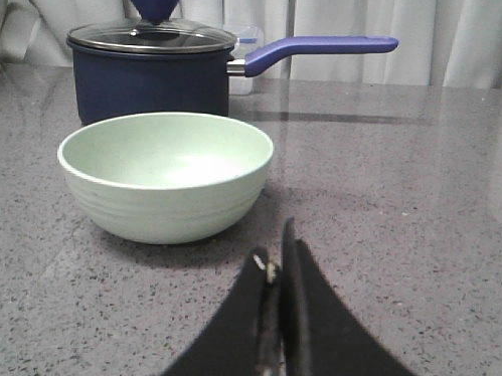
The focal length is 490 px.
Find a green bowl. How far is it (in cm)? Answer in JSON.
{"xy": [162, 178], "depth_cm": 37.3}
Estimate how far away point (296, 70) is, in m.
0.742
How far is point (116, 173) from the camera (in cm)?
34.9
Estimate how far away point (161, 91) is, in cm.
45.7
